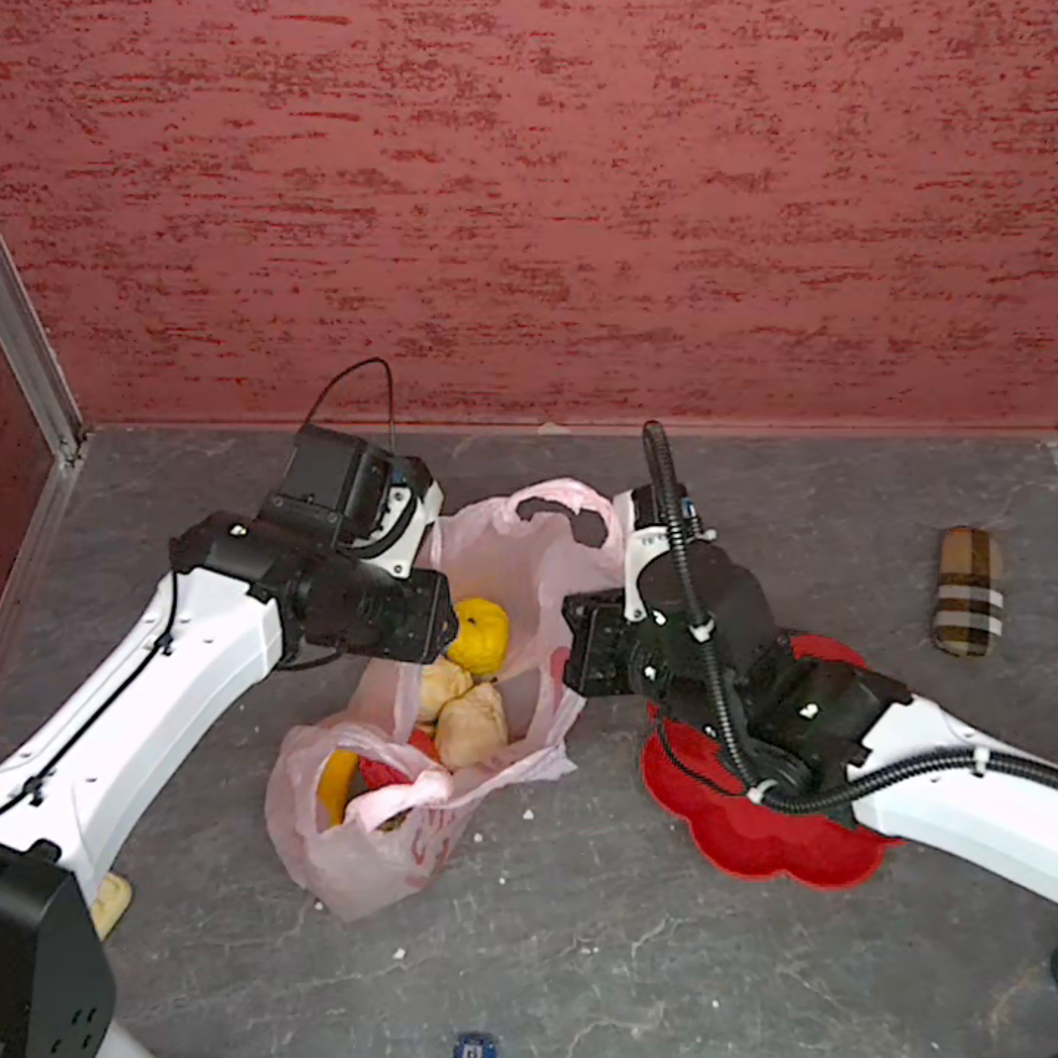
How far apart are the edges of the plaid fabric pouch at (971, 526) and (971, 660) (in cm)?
15.6
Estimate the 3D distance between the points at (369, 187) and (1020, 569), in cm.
77.0
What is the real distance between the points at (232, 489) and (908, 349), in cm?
76.5
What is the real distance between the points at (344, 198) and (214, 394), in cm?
32.3
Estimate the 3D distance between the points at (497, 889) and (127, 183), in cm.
74.1
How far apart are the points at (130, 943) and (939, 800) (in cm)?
65.8
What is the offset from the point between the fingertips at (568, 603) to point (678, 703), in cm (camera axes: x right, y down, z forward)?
6.3, 5.2, -15.5
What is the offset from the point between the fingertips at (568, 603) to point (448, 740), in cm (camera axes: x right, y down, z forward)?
-10.0, 12.8, 12.3
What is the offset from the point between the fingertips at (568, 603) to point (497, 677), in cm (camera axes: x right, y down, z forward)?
-6.0, 8.2, 19.4
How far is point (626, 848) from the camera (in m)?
0.923
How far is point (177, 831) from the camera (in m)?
0.926
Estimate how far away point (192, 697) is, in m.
0.532
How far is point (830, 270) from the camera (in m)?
1.093
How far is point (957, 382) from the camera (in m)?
1.210
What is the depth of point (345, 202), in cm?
103.9
